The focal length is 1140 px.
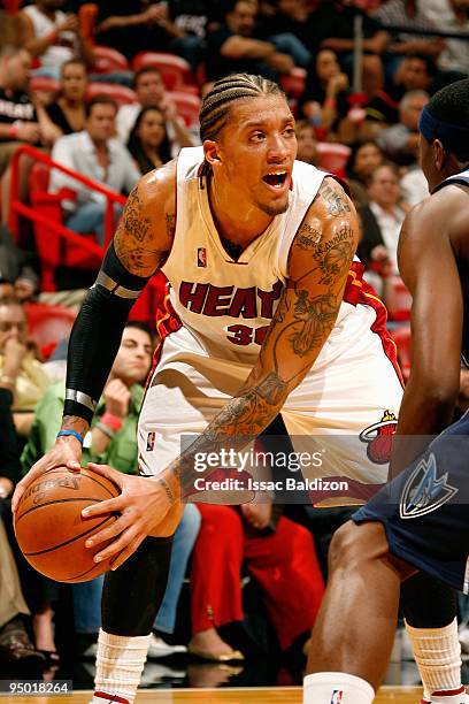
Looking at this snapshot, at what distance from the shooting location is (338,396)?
12.1 feet

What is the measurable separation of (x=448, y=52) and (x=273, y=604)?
8551mm

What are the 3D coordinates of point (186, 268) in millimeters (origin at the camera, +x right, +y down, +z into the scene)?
(-147, -256, 3512)

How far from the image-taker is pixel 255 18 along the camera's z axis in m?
11.3

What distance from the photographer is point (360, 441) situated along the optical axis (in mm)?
3668

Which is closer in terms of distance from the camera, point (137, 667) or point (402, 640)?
point (137, 667)

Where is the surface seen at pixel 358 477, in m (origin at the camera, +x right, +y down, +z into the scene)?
(0.40, 0.41, 3.71)

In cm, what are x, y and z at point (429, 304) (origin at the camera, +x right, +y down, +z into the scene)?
(40, -10, 233)

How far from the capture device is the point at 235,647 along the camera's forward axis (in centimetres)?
537

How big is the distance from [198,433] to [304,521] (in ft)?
7.01

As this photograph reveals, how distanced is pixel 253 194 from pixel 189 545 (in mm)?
2359

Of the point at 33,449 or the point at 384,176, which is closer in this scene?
the point at 33,449

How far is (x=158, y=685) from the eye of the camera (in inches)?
182

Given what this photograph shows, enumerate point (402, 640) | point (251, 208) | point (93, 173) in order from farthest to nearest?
point (93, 173), point (402, 640), point (251, 208)

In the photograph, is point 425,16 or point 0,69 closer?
point 0,69

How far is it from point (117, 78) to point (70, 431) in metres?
6.84

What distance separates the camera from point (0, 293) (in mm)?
6219

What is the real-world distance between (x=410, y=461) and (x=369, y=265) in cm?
575

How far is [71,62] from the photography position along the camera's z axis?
28.3ft

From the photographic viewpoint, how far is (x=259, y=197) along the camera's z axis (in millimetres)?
3314

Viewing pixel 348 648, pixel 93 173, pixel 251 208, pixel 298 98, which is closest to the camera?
pixel 348 648

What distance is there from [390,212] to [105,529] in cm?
625

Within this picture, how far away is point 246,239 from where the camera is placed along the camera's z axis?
11.4 feet
